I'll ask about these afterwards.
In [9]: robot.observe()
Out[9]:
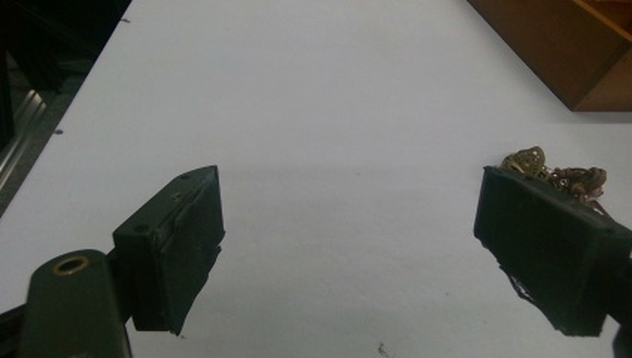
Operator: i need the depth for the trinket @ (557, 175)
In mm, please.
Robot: 169mm
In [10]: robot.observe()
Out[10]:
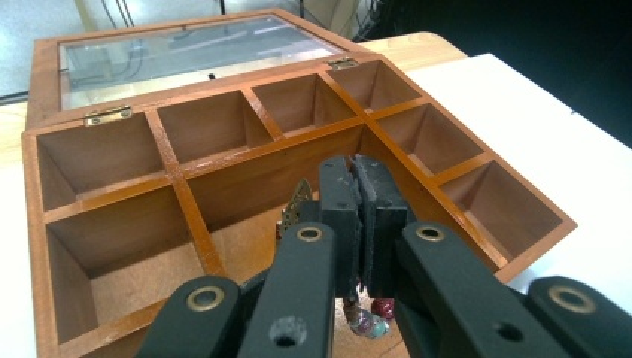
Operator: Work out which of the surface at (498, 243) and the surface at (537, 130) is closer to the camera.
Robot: The surface at (498, 243)
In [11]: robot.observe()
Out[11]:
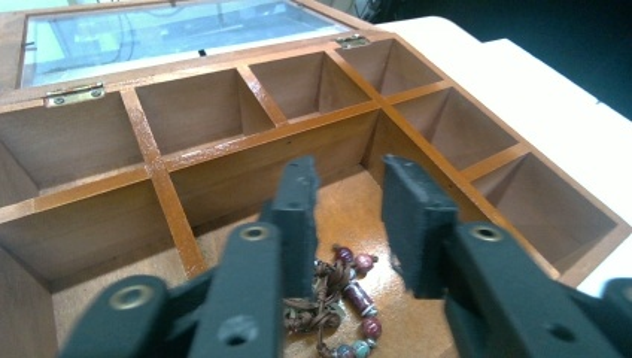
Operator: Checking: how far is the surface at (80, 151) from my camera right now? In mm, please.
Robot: 177mm
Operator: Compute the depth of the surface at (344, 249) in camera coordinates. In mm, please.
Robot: 174mm
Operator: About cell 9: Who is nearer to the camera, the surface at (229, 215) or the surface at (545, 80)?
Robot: The surface at (229, 215)
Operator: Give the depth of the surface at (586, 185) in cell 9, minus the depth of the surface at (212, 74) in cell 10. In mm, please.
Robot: -79mm
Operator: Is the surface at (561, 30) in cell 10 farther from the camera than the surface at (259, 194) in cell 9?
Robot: Yes
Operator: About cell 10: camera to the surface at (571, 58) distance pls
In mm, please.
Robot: 824mm
